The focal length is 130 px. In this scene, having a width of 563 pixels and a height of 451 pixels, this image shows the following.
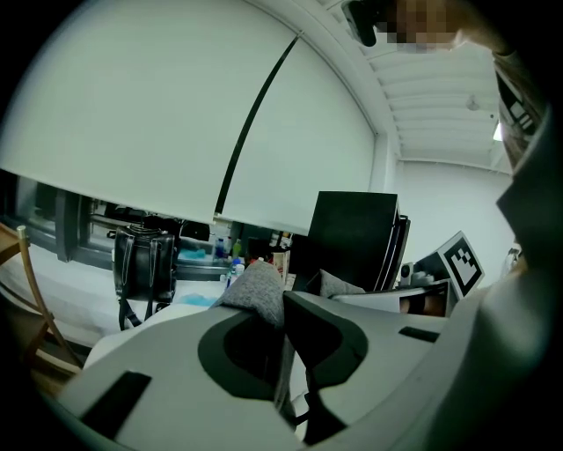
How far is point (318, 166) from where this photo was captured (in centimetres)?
91.8

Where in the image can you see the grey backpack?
(258, 292)

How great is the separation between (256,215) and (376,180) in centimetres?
178.8

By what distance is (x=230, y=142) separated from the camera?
0.538m

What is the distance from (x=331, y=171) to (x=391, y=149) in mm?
1802

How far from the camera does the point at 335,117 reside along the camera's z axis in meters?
0.938

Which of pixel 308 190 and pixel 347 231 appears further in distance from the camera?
pixel 308 190

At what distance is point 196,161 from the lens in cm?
47.5

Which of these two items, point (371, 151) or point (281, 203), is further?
point (371, 151)

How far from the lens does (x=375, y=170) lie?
5.216ft

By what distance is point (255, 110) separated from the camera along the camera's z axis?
22.12 inches

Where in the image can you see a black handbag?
[145, 263]

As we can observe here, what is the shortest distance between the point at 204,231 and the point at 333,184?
119.5cm

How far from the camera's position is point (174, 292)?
1.488 feet

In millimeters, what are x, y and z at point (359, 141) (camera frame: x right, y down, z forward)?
(894, -982, 1259)

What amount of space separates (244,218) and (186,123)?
52.0cm

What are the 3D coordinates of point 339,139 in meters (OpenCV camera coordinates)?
(0.525, -0.785, 1.025)

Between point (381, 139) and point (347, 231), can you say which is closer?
point (347, 231)

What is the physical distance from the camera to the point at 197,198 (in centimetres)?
51.3
